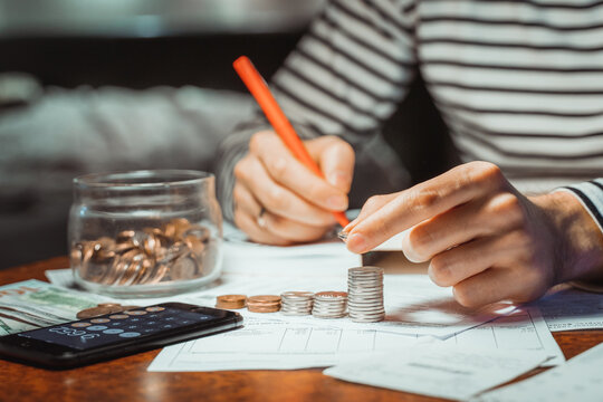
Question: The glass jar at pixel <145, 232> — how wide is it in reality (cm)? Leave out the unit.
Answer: 10.7

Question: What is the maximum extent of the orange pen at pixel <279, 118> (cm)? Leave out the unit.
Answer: 15.4

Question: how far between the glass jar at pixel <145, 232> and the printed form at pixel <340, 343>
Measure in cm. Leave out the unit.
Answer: 20.1

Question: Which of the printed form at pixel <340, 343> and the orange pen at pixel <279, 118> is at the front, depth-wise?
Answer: printed form

